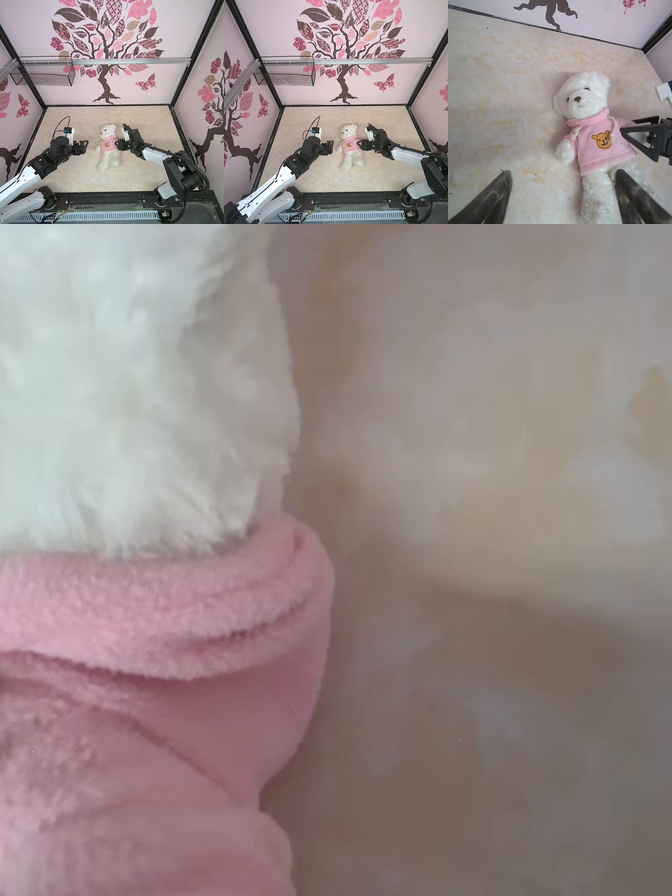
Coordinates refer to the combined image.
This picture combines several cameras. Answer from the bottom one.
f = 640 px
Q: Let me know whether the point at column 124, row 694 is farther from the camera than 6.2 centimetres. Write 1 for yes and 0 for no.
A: 1
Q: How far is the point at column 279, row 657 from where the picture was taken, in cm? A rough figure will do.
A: I'd estimate 13 centimetres.
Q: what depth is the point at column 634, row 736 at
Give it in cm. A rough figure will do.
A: I'd estimate 15 centimetres.
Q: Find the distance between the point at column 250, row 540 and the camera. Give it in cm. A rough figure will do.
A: I'd estimate 12 centimetres.
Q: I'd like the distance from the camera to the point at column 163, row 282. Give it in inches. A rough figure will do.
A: That's 4 inches.
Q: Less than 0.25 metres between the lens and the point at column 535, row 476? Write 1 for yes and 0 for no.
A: 1
